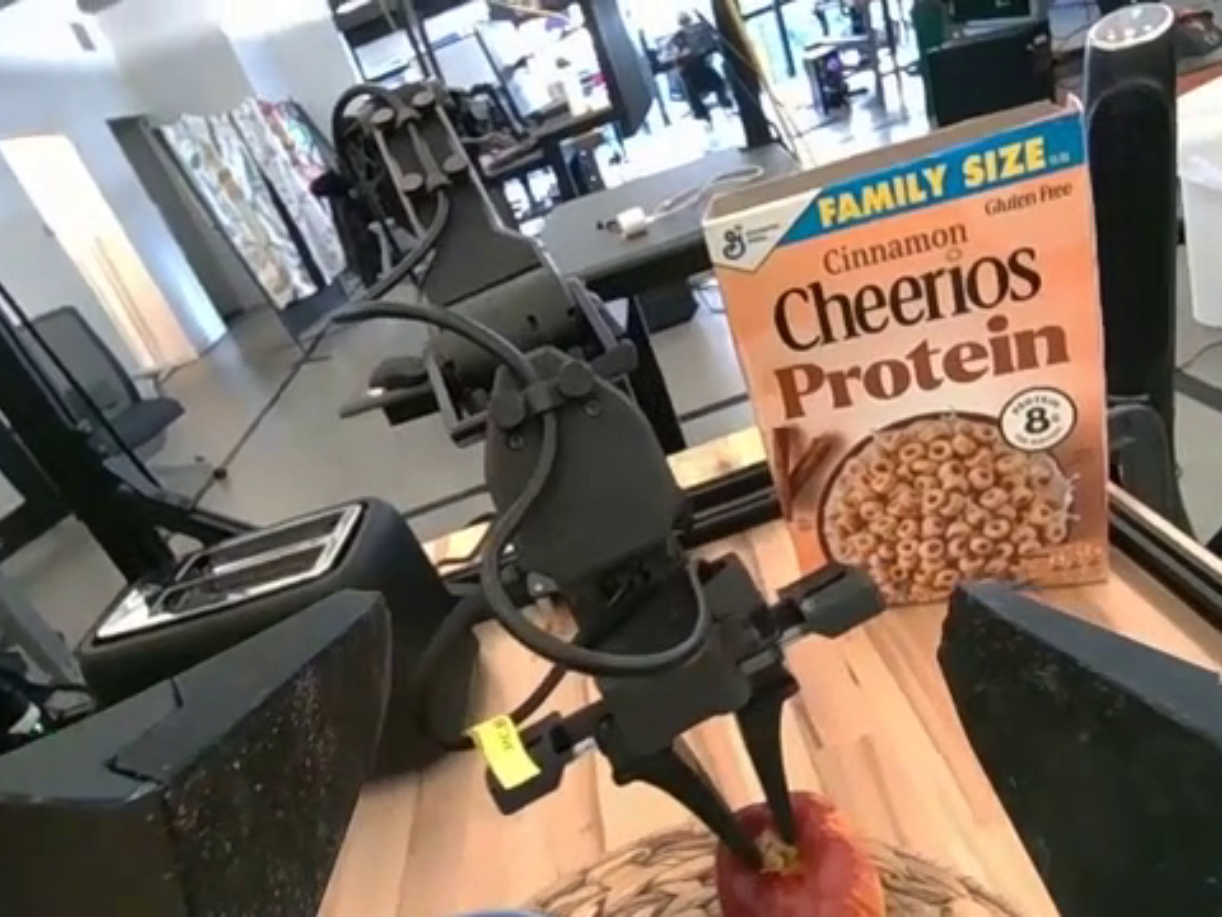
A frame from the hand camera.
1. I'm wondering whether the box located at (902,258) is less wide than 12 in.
Yes.
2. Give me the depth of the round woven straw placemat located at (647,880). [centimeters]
46.1
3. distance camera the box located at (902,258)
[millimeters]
464
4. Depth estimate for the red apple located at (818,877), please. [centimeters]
35.1
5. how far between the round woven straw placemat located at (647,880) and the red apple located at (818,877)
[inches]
5.5
